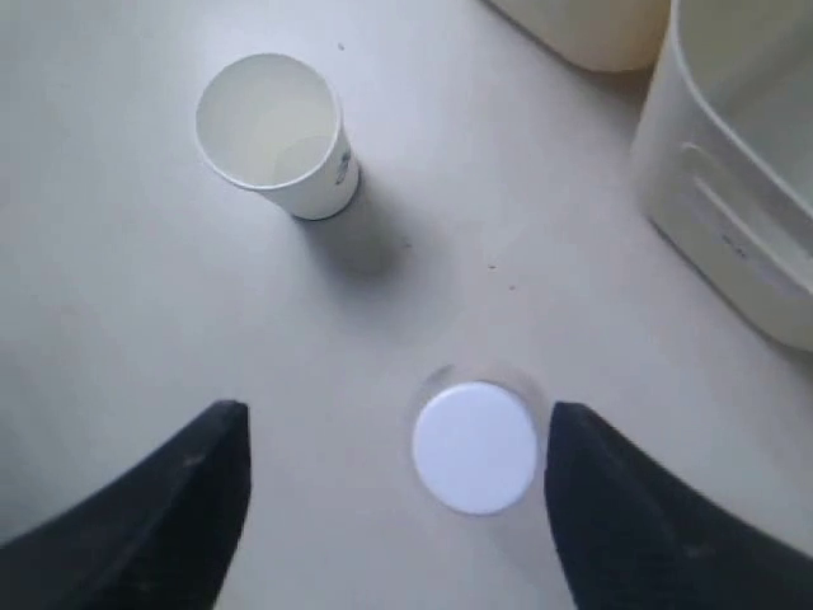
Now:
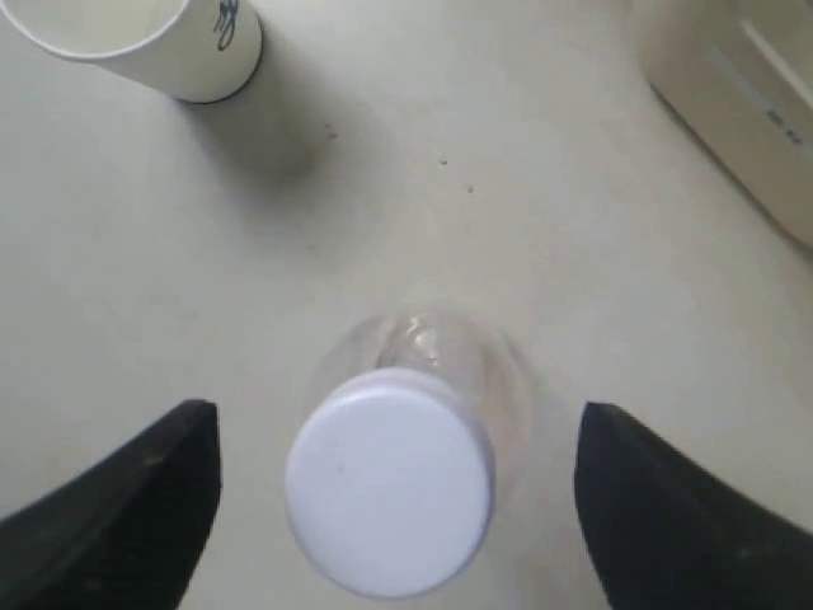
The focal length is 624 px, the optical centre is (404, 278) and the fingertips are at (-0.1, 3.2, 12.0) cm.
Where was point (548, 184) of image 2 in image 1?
[570, 285]
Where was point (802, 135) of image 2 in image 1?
[746, 251]
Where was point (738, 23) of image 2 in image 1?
[691, 177]
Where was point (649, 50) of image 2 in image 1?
[642, 191]
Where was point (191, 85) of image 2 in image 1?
[309, 208]
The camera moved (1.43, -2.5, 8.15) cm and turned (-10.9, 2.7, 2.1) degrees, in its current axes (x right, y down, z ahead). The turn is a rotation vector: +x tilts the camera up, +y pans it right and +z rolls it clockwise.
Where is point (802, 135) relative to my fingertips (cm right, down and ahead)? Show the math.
In image 1: (746, 251)
Lens distortion: small
Corrected for the turn = (746, 251) rotated by (10.9, -2.7, -2.1) degrees = (714, 120)
Parallax in x = 714 - 802 = -88 px
Pixels from centre = 714 - 404 = 310 px
Depth = (focal length × move right - pixels from centre × move ahead) / parallax = (624 × 1.43 - 310 × 8.15) / (-88) = (892.32 - 2526.5) / (-88) = -1634.18 / (-88) = 18.6 cm
Right of the camera ≈ 11.7 cm
Down from the camera ≈ -4.2 cm
Offset = (right, down, depth) - fingertips = (11.7, -4.2, 18.6) - (-0.1, 3.2, 12.0) = (11.8, -7.4, 6.6) cm
Between the fingers? no
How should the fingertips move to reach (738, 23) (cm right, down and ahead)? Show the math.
In image 1: (691, 177)
Lens distortion: small
Corrected for the turn = (691, 177) rotated by (10.9, -2.7, -2.1) degrees = (664, 43)
Parallax in x = 664 - 738 = -74 px
Pixels from centre = 664 - 404 = 260 px
Depth = (focal length × move right - pixels from centre × move ahead) / parallax = (624 × 1.43 - 260 × 8.15) / (-74) = (892.32 - 2119) / (-74) = -1226.68 / (-74) = 16.6 cm
Right of the camera = (x - centre x) × depth / focal length = (738 - 404) × 16.6 / 624 = 8.9 cm
Down from the camera = (y - centre y) × depth / focal length = (23 - 278) × 16.6 / 624 = -6.8 cm
Offset = (right, down, depth) - fingertips = (8.9, -6.8, 16.6) - (-0.1, 3.2, 12.0) = (9.0, -10.0, 4.6) cm
Between the fingers? no
